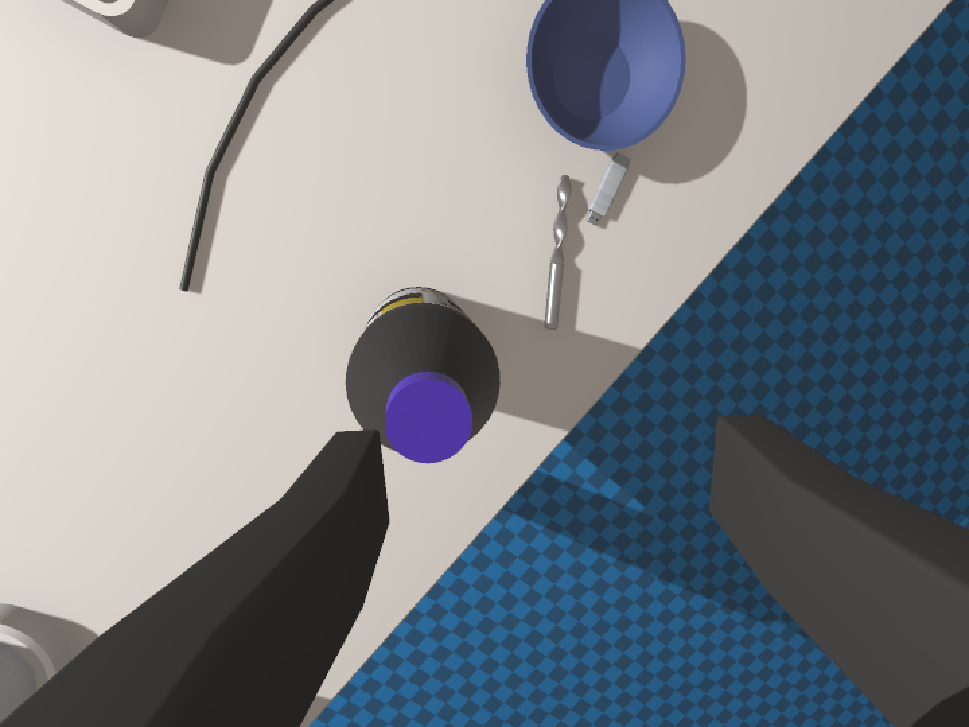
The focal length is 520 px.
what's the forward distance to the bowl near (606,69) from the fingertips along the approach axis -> 27.0 cm more.
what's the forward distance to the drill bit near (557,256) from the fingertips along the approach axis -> 25.3 cm more.
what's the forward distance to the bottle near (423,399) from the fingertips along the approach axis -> 6.6 cm more.
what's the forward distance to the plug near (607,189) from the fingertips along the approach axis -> 26.3 cm more.
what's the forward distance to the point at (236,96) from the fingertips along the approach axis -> 23.9 cm more.
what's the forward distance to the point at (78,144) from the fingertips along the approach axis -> 22.3 cm more.
